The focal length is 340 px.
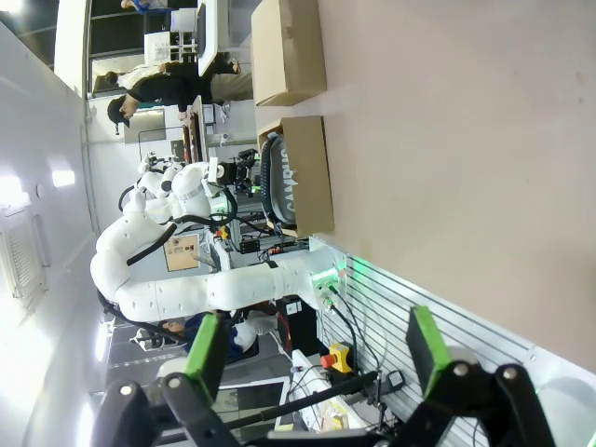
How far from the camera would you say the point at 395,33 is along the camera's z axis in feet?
1.383

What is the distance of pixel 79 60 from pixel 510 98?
21.457 ft

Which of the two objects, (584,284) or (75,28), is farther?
(75,28)

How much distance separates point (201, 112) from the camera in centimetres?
214.7

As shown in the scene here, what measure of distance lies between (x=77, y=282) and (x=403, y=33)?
4564 mm

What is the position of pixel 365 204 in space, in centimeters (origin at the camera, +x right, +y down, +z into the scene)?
(11.8, -4.5, 58.3)

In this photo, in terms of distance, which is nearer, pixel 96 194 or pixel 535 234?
pixel 535 234

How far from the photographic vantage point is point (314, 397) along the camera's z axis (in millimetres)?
629

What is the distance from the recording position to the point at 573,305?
253 millimetres

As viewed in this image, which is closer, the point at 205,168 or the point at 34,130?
the point at 205,168

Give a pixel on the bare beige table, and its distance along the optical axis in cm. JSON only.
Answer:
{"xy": [466, 140], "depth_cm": 36.0}

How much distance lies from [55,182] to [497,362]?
4.578 metres

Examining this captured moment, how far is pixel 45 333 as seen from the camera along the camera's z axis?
2396 millimetres

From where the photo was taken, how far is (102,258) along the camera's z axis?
0.836 m

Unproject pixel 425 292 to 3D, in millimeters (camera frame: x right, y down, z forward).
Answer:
(264, 132, 659)

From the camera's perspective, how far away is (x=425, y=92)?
40.1 centimetres

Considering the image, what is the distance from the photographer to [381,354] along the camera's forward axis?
0.849 m

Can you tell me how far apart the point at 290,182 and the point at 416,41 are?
43.4cm
